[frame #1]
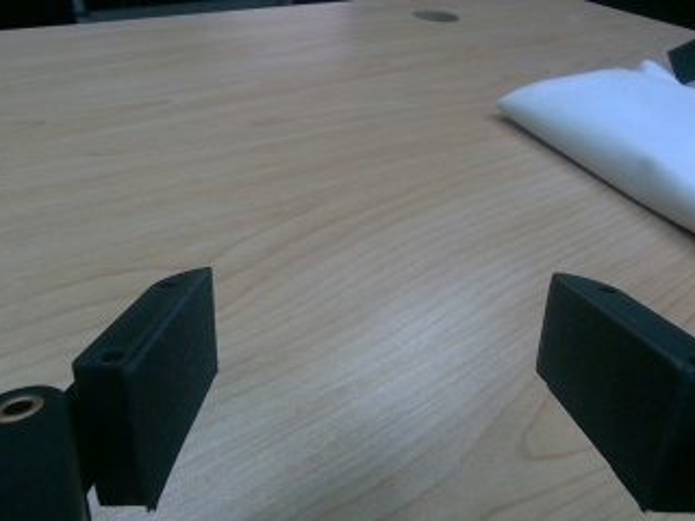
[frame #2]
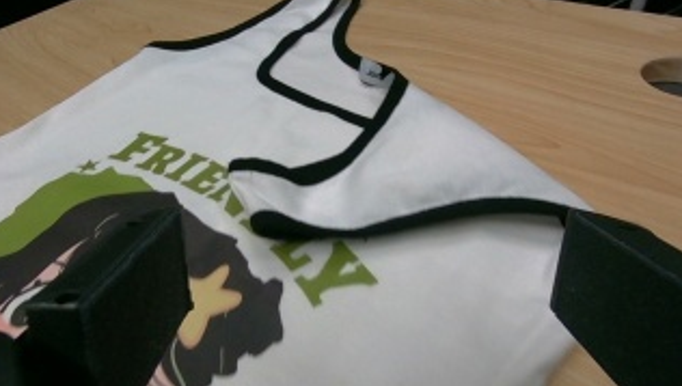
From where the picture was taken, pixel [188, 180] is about 248 mm away.
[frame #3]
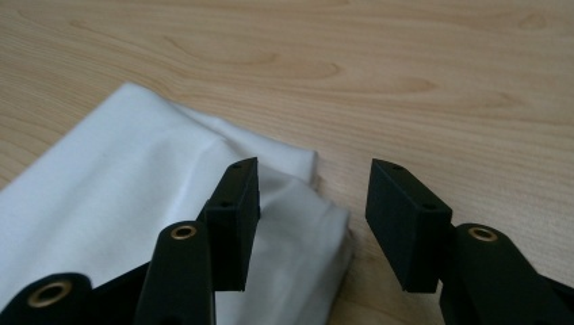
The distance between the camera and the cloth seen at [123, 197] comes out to 93 mm.
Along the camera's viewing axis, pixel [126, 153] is 105 mm out.
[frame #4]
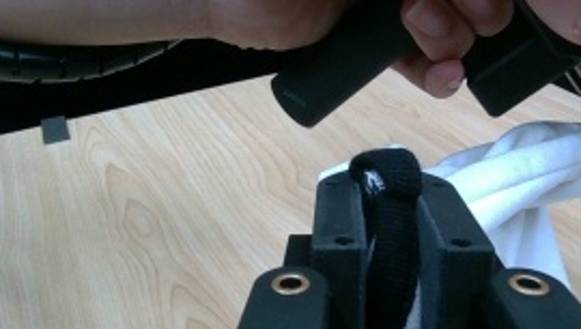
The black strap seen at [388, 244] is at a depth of 89 mm.
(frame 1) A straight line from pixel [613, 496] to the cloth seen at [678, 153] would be 181 mm long.
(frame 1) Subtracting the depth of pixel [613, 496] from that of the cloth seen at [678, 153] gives 106 mm.
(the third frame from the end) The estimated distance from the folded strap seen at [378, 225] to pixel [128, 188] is 137 mm.
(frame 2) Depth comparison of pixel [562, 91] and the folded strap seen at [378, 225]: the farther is pixel [562, 91].
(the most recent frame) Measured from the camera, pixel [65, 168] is 406 mm away.
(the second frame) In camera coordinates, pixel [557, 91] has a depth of 286 mm.
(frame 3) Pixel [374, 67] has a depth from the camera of 163 mm.
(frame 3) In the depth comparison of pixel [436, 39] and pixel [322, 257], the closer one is pixel [322, 257].
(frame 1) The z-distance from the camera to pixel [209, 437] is 130 mm.
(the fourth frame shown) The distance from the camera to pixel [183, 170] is 399 mm.
